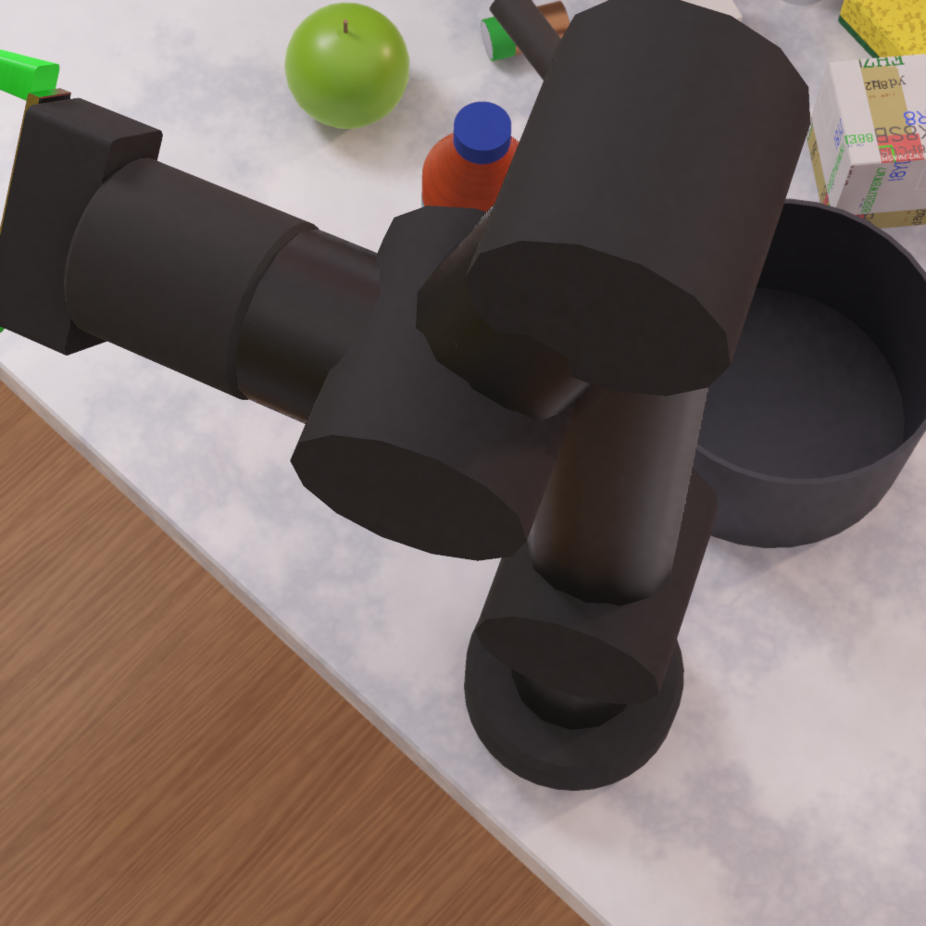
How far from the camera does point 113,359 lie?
3.949ft

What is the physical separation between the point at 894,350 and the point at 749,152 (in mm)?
570

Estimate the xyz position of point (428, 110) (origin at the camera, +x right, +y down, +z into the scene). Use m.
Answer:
(-0.021, -0.213, 1.278)

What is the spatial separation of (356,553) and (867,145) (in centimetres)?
36.6

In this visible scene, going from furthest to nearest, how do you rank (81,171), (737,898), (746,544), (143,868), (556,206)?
(143,868) → (746,544) → (737,898) → (81,171) → (556,206)

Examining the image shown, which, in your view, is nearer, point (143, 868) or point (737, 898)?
point (737, 898)

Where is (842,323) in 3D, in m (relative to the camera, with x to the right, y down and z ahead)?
(0.220, -0.081, 1.221)

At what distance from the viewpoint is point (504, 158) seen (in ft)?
3.604

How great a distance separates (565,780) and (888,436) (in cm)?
28.0

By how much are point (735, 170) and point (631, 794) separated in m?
0.533

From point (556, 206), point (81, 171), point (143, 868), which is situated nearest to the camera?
point (556, 206)

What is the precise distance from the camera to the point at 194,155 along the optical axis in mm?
1261

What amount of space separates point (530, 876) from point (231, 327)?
1.213 m

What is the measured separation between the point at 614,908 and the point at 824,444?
0.290m

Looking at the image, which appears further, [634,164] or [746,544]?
[746,544]

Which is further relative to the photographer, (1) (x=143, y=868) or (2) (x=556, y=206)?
(1) (x=143, y=868)

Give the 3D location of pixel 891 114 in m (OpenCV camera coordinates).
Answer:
(0.243, -0.198, 1.195)

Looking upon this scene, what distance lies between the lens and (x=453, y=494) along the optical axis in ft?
2.346

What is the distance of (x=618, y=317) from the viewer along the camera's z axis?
0.654m

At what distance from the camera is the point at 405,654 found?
1.137m

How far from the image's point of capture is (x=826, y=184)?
1239mm

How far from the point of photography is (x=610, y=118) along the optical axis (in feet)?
2.112

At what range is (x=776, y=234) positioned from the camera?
46.31 inches
